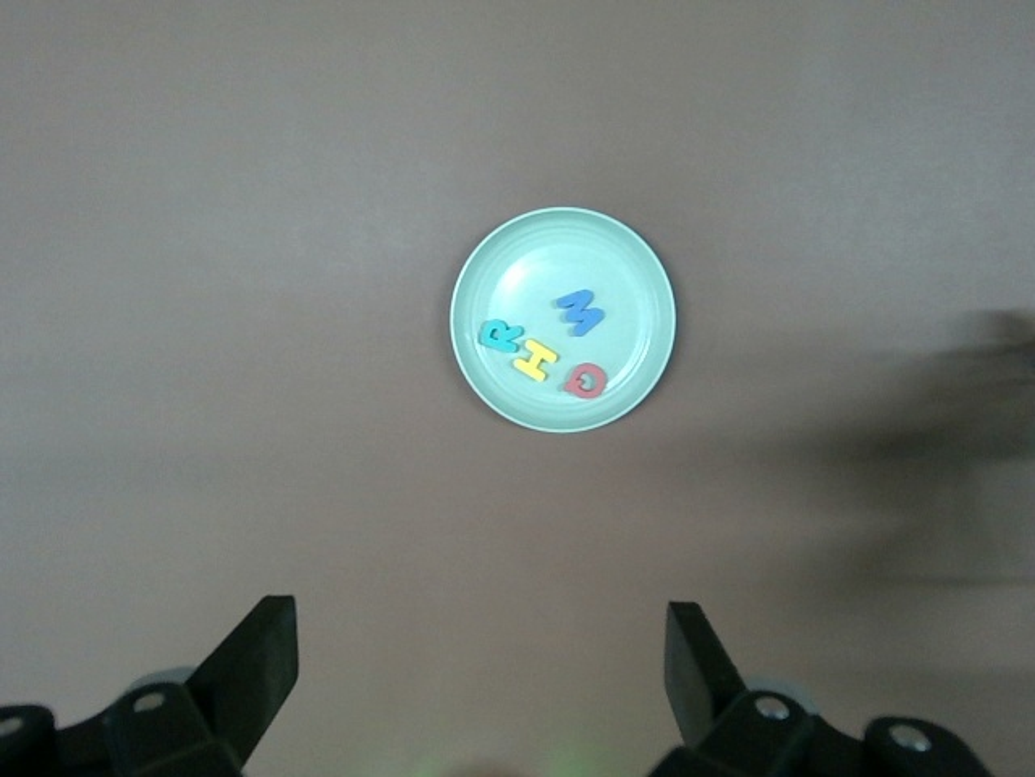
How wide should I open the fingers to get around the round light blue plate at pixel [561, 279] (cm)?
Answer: Close to 20 centimeters.
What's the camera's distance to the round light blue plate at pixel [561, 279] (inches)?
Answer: It's roughly 22 inches from the lens.
